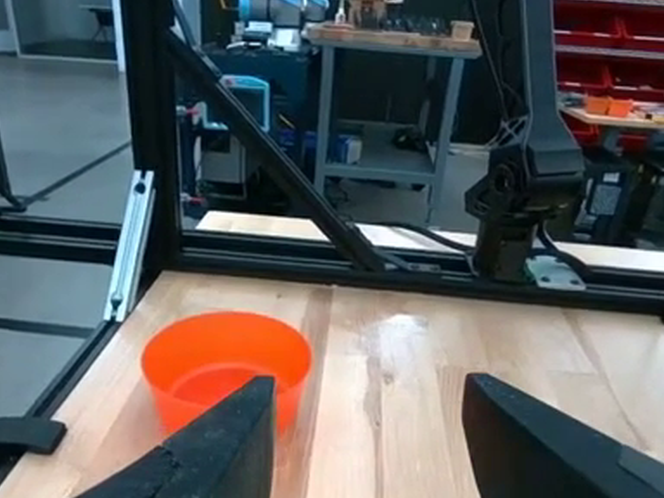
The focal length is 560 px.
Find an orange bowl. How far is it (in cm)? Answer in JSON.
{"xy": [220, 348], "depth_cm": 43.2}
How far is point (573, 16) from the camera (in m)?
3.498
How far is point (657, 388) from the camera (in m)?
0.451
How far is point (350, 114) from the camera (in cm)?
298.9
